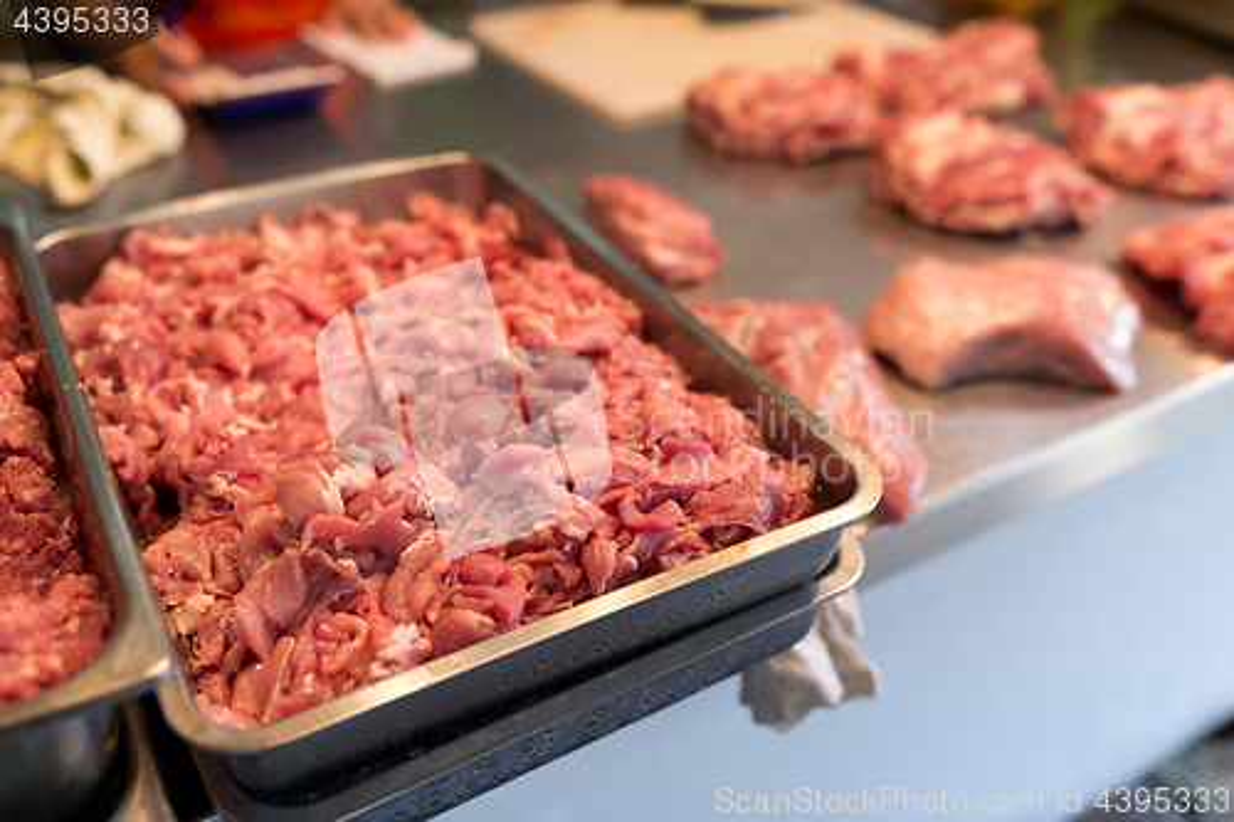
What's the z-distance of the blurred background meat at (x=1008, y=322) from the camera?
Approx. 84cm
In this picture, how far from the camera is the metal tray at (x=571, y=628)?
Approx. 55cm
What distance separates point (x=966, y=643) from the camera?
Approx. 85cm
Estimate the distance between the camera and point (x=689, y=349).
Approx. 73cm
